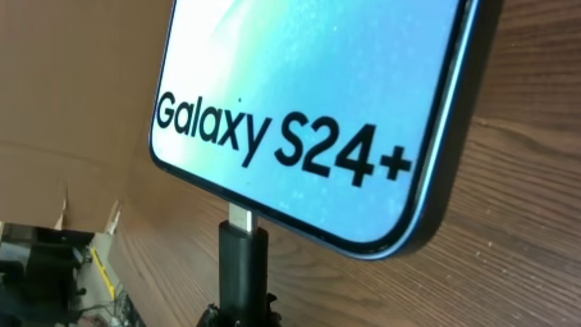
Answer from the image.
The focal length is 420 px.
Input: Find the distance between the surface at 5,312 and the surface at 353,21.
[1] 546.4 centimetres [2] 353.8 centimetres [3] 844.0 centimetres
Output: [2]
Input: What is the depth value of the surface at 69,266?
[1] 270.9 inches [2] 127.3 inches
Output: [2]
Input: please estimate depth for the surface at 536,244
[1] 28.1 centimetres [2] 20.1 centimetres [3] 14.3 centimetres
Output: [1]
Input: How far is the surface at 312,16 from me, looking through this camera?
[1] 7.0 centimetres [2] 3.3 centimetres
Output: [1]
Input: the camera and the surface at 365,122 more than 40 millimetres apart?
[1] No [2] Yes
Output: [2]
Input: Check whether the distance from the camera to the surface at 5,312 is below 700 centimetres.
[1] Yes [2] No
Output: [1]
